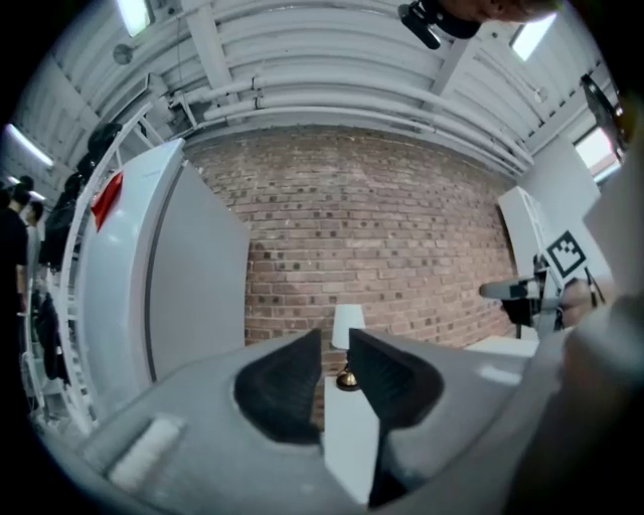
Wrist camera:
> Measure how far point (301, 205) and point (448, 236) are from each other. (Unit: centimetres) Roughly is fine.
98
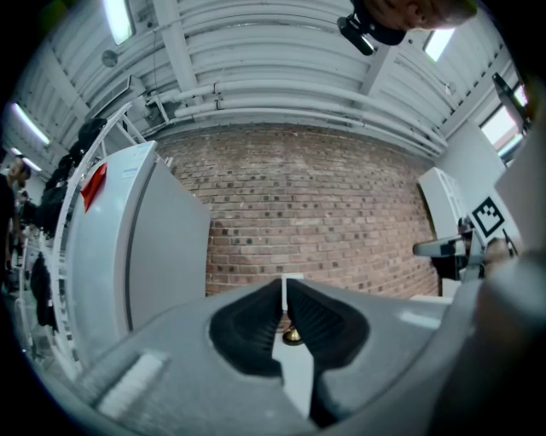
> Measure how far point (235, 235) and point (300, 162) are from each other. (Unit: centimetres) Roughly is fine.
75
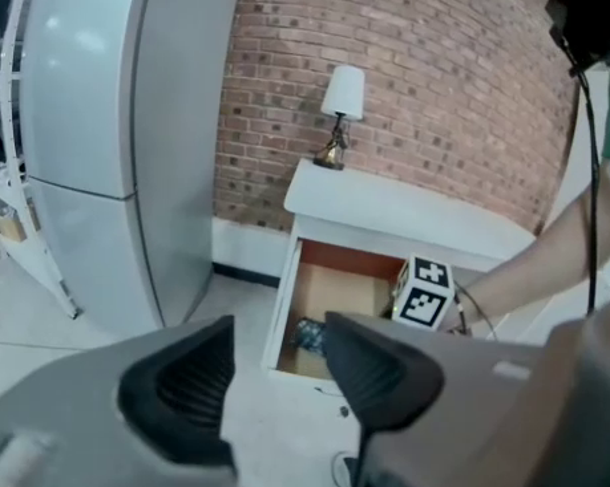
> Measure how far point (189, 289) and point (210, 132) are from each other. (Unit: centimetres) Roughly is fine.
68
